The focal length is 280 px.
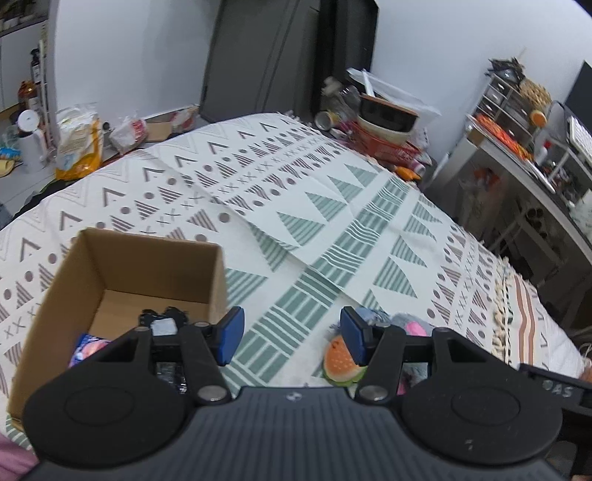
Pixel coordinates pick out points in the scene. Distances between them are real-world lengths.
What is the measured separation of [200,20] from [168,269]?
60.78 inches

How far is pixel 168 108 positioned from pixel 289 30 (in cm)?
81.1

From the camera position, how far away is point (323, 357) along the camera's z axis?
29.1 centimetres

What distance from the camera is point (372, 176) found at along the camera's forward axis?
0.603 meters

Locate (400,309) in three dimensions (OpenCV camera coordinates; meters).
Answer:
(0.150, 0.087, 0.360)

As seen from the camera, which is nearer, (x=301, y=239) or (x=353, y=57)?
(x=301, y=239)

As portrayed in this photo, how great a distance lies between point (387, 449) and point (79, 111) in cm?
135.2

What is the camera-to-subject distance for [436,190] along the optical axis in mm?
754

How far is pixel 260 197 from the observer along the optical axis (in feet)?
1.517

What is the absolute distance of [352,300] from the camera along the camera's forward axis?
1.136 feet

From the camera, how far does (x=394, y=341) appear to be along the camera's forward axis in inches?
3.43

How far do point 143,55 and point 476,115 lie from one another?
57.10 inches

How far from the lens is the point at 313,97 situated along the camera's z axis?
30.87 inches

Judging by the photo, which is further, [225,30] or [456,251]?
[225,30]

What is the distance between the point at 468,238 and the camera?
21.81 inches

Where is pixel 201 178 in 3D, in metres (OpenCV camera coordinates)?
(-0.161, -0.119, 0.454)

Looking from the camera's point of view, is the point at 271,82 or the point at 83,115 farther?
the point at 271,82

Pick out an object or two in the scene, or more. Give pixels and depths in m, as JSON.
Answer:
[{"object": "patterned bedspread", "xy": [333, 207], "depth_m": 0.486}]
